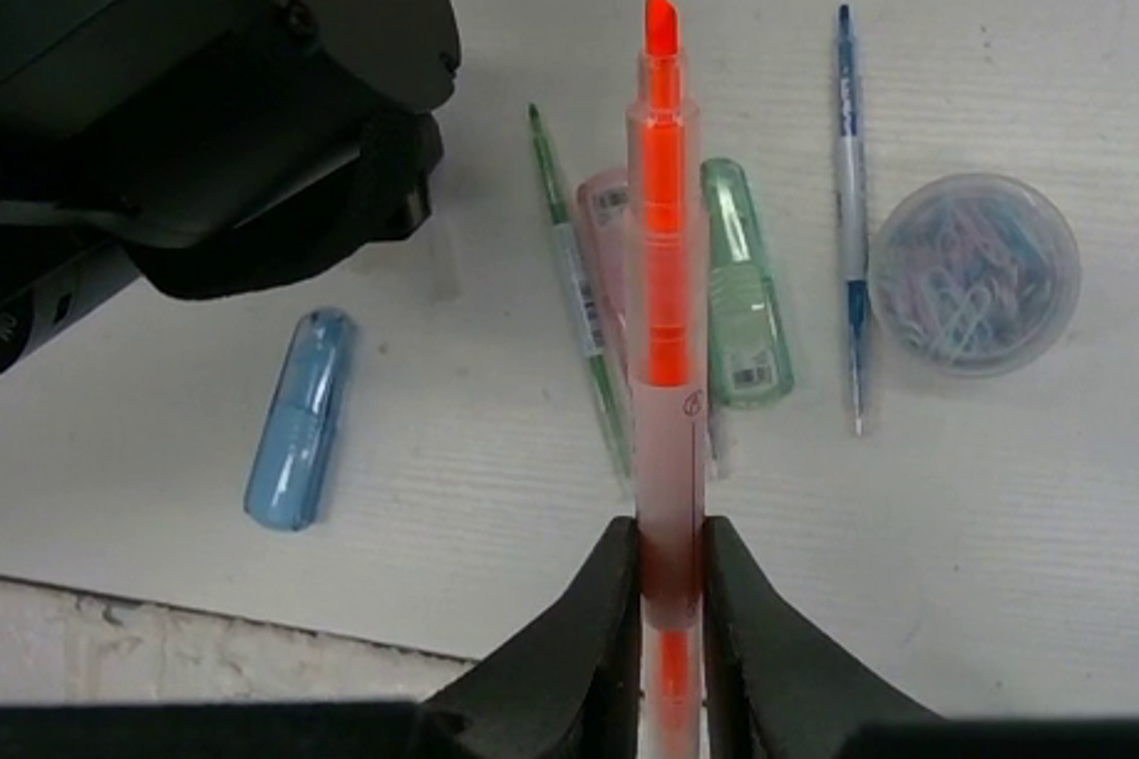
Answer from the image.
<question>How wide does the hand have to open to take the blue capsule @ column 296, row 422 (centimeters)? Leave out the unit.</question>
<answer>2.6</answer>
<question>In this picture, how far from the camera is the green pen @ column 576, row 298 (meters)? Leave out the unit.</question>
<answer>0.350</answer>
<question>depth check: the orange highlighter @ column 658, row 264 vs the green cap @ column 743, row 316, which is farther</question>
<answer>green cap</answer>
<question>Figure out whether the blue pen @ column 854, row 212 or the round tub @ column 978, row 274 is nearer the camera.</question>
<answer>round tub</answer>
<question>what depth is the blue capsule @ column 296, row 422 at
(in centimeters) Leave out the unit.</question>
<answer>36.6</answer>
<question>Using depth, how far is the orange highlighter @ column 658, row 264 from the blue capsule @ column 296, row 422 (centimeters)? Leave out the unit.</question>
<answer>29.0</answer>
